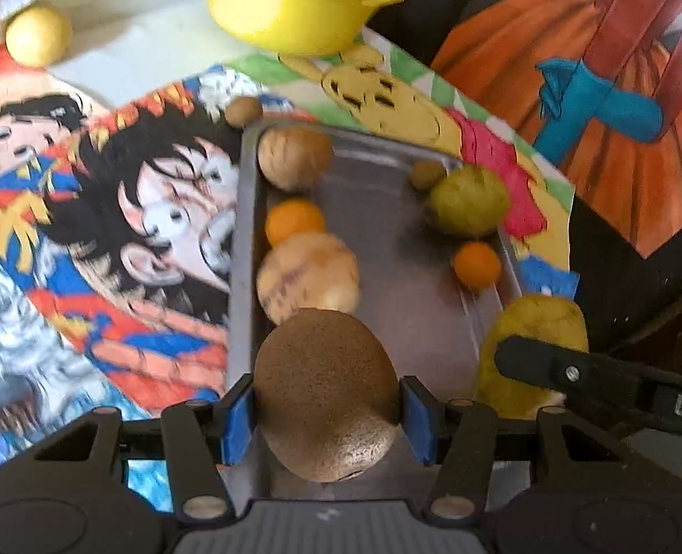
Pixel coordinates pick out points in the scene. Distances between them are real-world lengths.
(1) What's the length of the vector from the point at (314, 93) to the point at (404, 230)?
Solution: 17.1 centimetres
(2) Depth to the point at (314, 93), please.
Solution: 36.8 centimetres
(3) What depth does the camera see the point at (404, 230) at?
Solution: 29.5 centimetres
